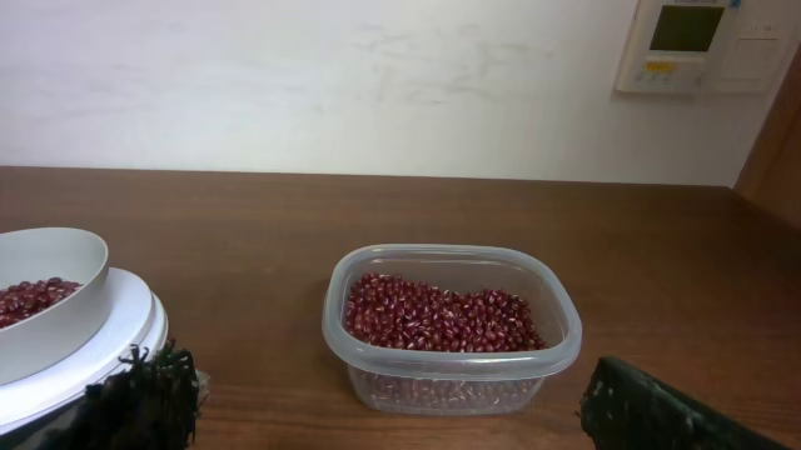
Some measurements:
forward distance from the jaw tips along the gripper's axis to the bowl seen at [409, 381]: 4.4 inches
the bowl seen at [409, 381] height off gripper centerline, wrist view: 4.6 inches down
